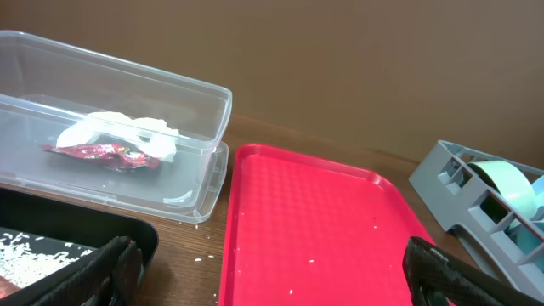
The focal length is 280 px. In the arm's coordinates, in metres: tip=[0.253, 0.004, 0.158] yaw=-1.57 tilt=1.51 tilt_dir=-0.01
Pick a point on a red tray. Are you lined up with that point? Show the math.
Red tray: at (314, 222)
Where the gripper would land if lowered straight down: below the picture
Gap right in the picture: about 0.111 m
Gap up in the picture: about 0.216 m
Picture right, in the arm's axes = (cos(yaw), sin(yaw)) = (cos(-1.57), sin(-1.57)) = (0.001, -1.000)
Picture up, in the arm's axes = (-sin(yaw), cos(yaw)) = (1.000, 0.001)
Move = gap right * picture right + gap up * picture up = 0.111 * (0.001, -1.000) + 0.216 * (1.000, 0.001) = (0.216, -0.111) m
Goal = tip + move = (0.253, 0.004) + (0.216, -0.111) = (0.469, -0.107) m
Length of the move = sqrt(0.216^2 + (-0.111)^2) = 0.243 m
Lined up (within 0.02 m)? 0.243 >= 0.02, so no
